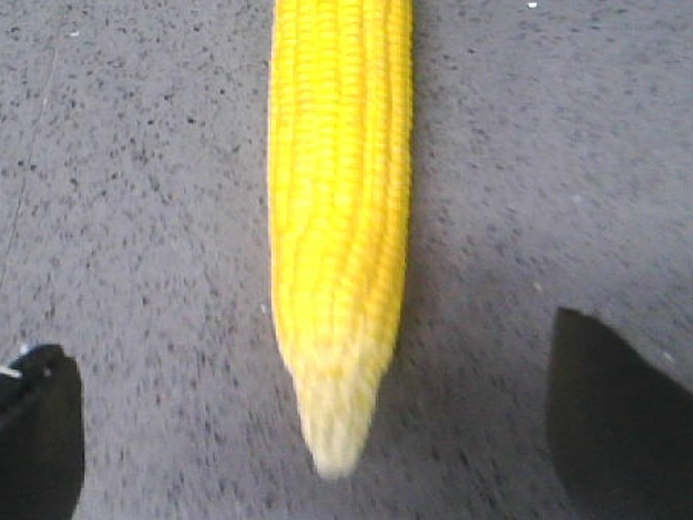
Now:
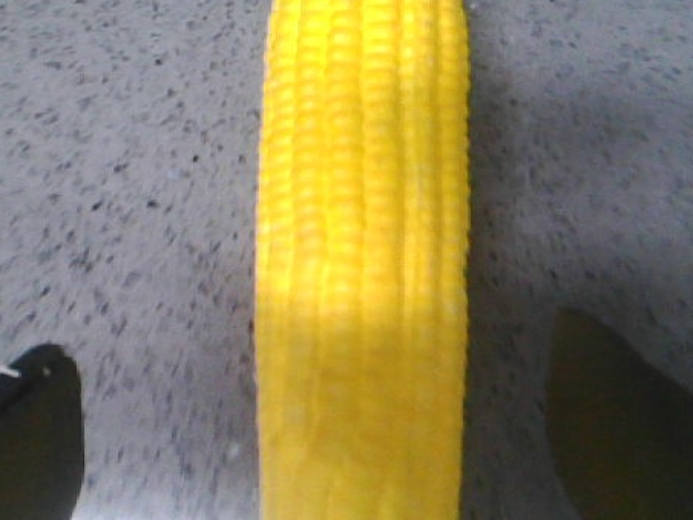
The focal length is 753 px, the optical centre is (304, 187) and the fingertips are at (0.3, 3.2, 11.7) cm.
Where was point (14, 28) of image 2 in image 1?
[93, 6]
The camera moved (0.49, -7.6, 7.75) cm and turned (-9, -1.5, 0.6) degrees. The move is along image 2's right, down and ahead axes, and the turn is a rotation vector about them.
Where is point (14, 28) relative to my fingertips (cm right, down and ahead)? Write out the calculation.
Match in image 1: (93, 6)
Lens distortion: small
With the camera's turn undone = (93, 6) rotated by (9, 1.5, -0.6) degrees = (101, -121)
Parallax in y = -121 - 28 = -149 px
Pixels from centre = -121 - 187 = -308 px
Depth = (focal length * move down - pixels from centre * move ahead) / parallax = (753 * (-7.6) - (-308) * 7.75) / (-149) = (-5722.8 - (-2387)) / (-149) = -3335.8 / (-149) = 22.4 cm
Right of the camera = (x - centre x) * depth / focal length = (14 - 304) * 22.4 / 753 = -8.6 cm
Down from the camera = (y - centre y) * depth / focal length = (28 - 187) * 22.4 / 753 = -4.7 cm
From the fingertips = (right, down, depth) - fingertips = (-8.6, -4.7, 22.4) - (0.3, 3.2, 11.7) = (-8.9, -7.9, 10.7) cm
Between the fingers? no
